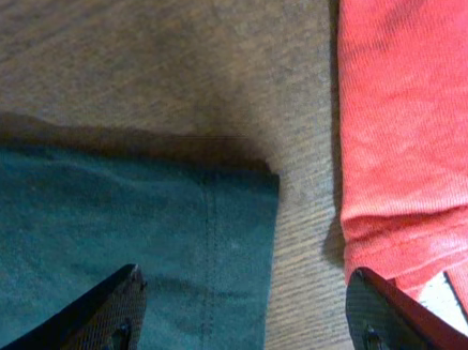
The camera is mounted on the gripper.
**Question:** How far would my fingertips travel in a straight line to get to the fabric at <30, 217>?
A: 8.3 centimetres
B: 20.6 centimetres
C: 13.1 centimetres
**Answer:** A: 8.3 centimetres

